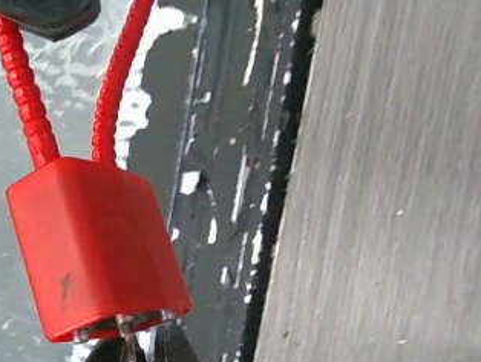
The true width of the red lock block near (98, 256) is 1.1 in.
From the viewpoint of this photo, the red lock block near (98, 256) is 4.2 in away.
